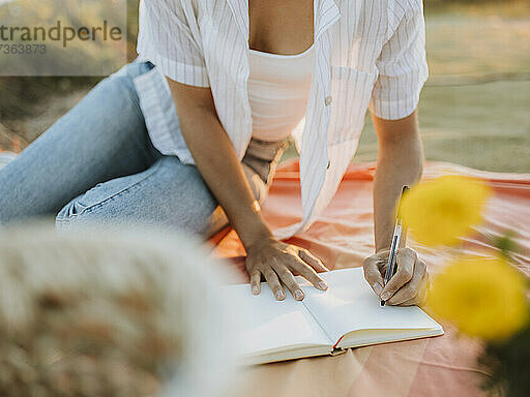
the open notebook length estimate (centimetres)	24
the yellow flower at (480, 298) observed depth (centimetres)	60
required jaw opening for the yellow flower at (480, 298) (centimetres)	7
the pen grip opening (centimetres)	1
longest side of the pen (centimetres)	15
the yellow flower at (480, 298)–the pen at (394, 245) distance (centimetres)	49
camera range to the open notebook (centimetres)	112
